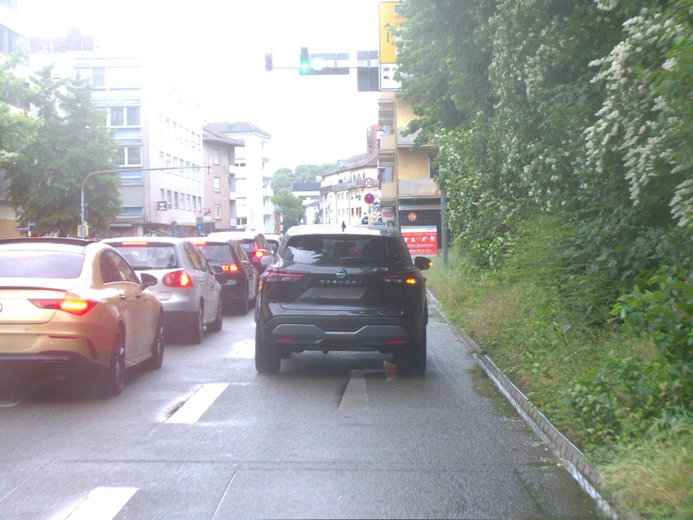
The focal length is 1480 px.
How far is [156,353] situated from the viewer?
51.0 feet

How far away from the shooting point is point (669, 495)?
6.96m

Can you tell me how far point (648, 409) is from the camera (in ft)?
29.1

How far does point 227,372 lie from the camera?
632 inches

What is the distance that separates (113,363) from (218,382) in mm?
1897

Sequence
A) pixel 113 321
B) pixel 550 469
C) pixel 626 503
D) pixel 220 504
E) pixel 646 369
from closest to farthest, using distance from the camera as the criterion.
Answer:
pixel 626 503 < pixel 220 504 < pixel 646 369 < pixel 550 469 < pixel 113 321

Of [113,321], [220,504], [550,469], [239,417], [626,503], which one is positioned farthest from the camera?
[113,321]

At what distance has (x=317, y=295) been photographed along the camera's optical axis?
14.8 m

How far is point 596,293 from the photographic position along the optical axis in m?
12.5

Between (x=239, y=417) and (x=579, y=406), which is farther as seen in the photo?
(x=239, y=417)

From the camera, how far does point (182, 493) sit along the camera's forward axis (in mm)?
8824

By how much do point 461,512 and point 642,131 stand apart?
2345 millimetres

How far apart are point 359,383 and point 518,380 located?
161 cm

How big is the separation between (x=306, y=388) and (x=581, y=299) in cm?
290

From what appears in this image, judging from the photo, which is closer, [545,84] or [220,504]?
[220,504]

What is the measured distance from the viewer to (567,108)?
1198 cm

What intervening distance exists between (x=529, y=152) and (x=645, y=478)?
7282mm

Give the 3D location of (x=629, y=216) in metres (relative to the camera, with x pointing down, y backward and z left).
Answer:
(-0.35, -11.82, -2.26)

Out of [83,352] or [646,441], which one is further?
[83,352]

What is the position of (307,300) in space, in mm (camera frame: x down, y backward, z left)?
(401, -14787, 392)

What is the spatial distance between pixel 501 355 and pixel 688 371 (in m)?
7.71

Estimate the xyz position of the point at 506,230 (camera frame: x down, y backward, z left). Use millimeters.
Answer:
(-486, -24832, -2689)

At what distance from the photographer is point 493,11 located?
1651cm
